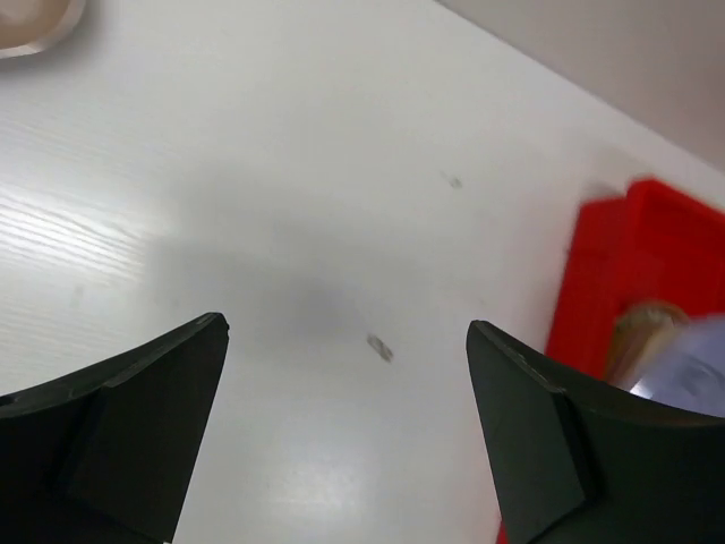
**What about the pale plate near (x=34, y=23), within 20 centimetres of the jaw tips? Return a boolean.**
False

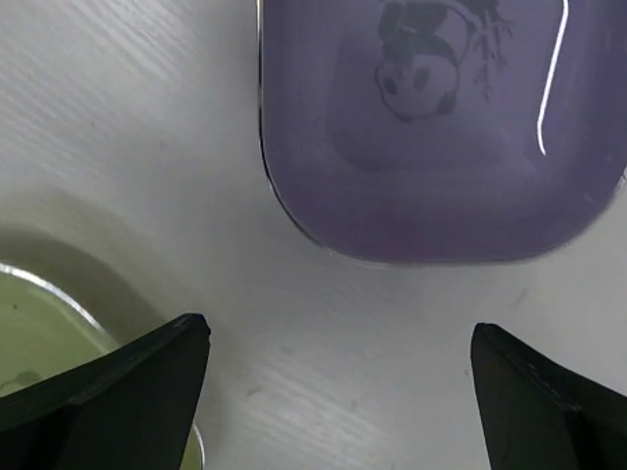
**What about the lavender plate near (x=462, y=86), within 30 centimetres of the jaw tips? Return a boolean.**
True

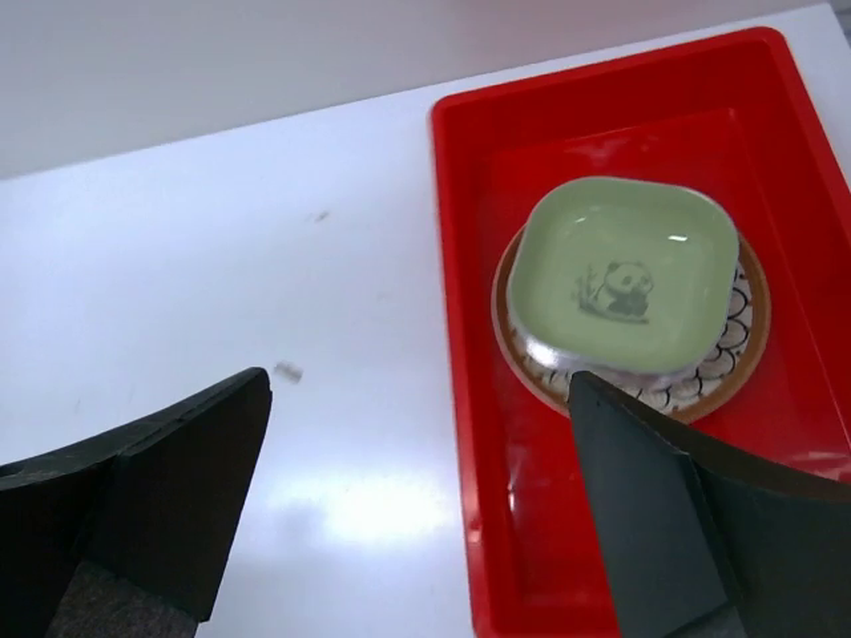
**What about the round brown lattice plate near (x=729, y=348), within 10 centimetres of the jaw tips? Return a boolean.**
False

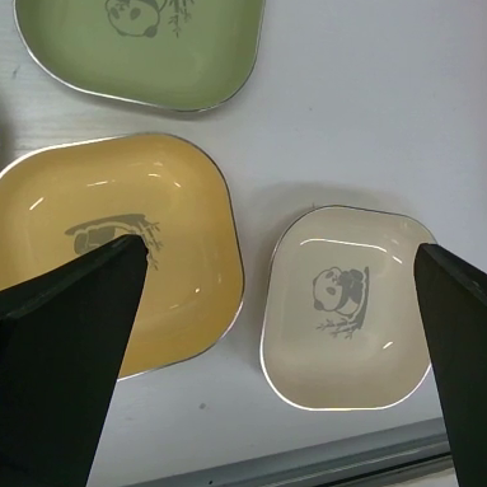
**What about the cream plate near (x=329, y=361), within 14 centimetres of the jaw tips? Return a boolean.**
False

